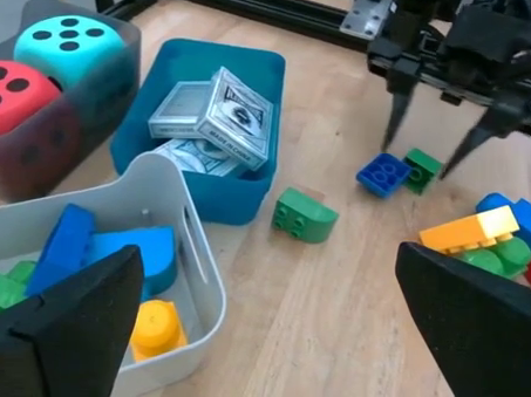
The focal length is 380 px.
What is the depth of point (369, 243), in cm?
32.9
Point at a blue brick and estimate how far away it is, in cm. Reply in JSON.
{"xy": [382, 176], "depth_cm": 35.4}
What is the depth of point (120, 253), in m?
0.099
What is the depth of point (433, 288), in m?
0.089
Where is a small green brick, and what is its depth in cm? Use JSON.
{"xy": [426, 166], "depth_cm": 35.2}
